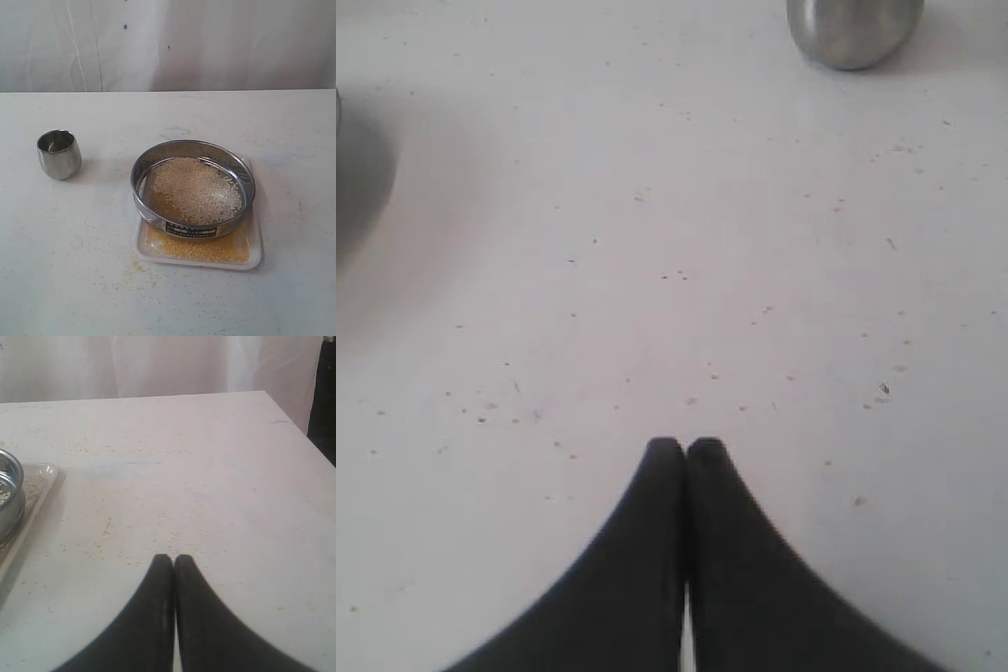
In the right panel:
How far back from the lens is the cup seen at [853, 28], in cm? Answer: roughly 33 cm
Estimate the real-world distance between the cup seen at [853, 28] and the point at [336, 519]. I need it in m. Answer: roughly 0.30 m
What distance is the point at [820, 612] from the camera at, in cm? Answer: roughly 7 cm
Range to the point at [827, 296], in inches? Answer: roughly 10 in
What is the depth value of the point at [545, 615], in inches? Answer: roughly 3 in
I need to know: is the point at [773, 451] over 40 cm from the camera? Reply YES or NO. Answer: NO
